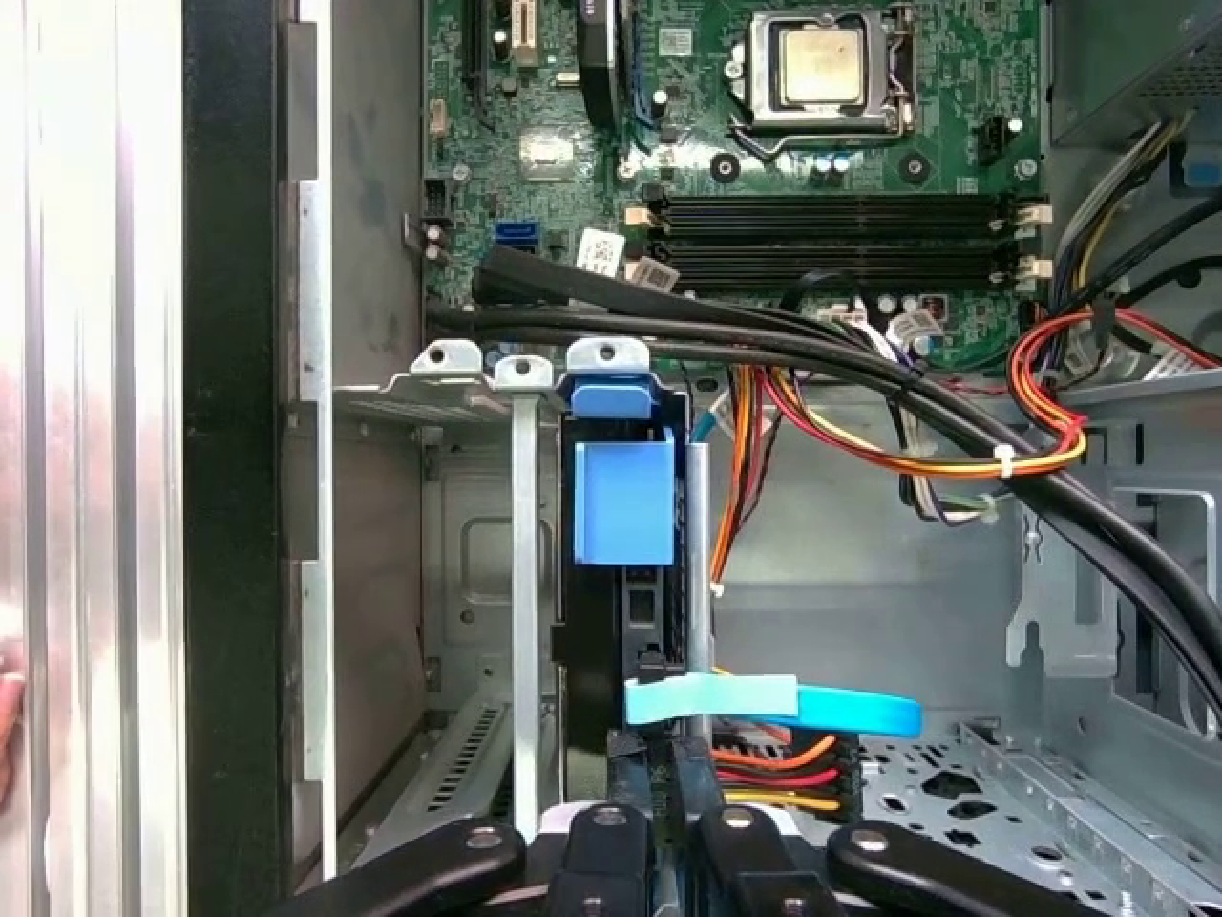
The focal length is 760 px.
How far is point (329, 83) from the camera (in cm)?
15.1
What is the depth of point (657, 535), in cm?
15.8
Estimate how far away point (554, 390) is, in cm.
16.2
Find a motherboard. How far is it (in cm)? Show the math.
Pixel: (749, 144)
Edge pixels: (426, 185), (1041, 185)
Size in the image = 1041 - 426 = 615 px
True size ≈ 24.3 cm
Depth = focal length * true size / size in the image = 760 * 24.3 / 615 = 30.0 cm
